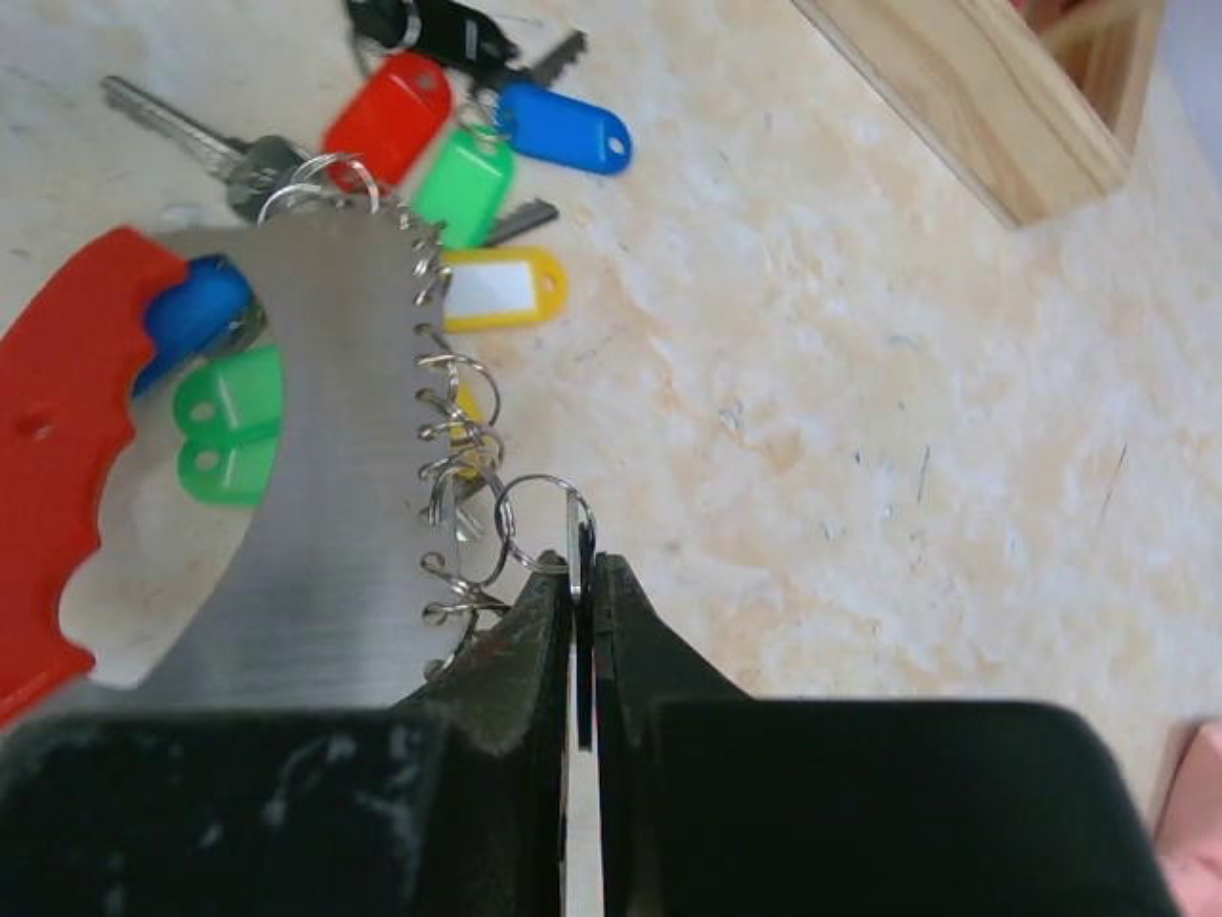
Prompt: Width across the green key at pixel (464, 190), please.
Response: 2.1 cm.

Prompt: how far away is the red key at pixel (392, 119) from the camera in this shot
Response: 20.4 cm.

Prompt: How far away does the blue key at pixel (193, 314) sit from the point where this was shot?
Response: 16.0 cm.

